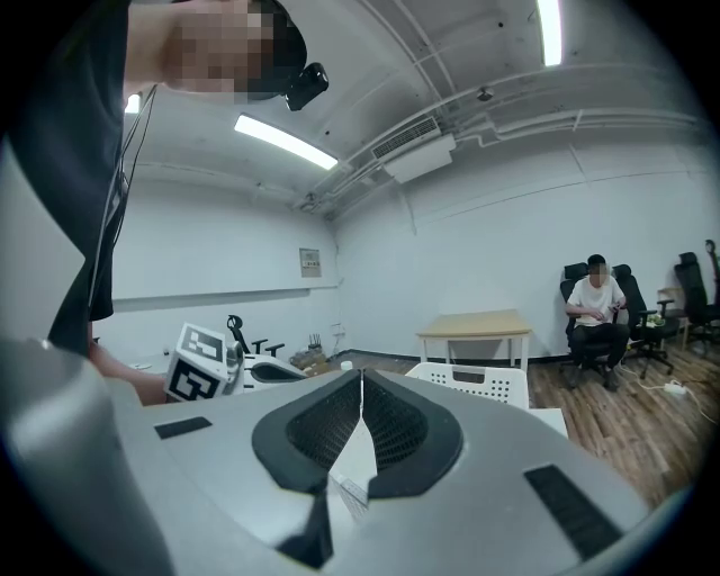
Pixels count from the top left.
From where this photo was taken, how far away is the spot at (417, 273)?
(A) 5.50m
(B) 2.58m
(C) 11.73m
B
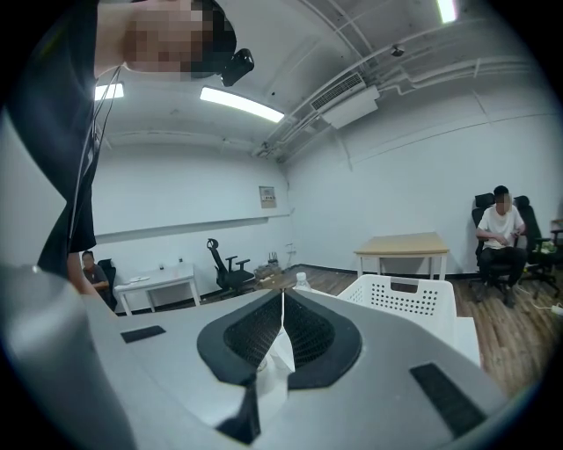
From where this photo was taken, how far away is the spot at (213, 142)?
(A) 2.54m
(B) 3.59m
A
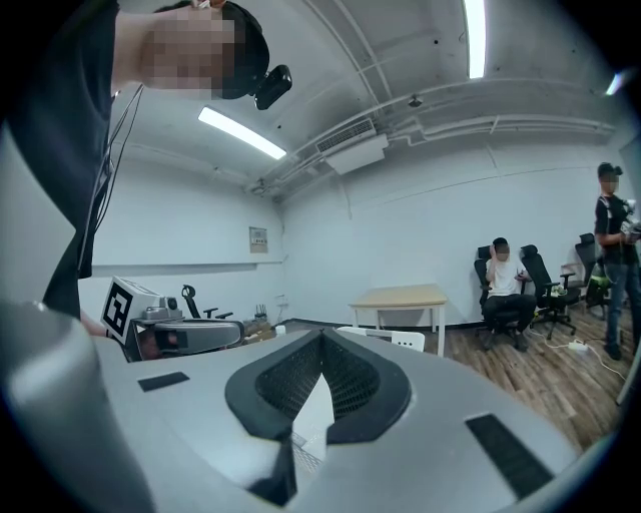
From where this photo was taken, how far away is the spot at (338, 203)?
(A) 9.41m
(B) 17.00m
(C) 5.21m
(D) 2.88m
D
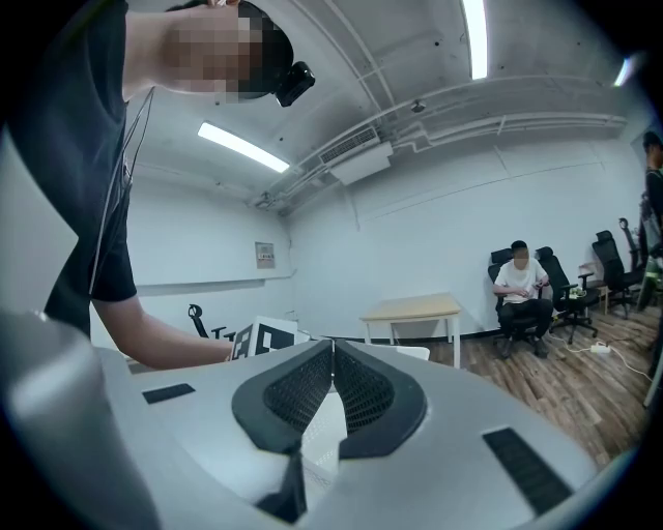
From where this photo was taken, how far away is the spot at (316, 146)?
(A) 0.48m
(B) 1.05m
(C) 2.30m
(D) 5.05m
C
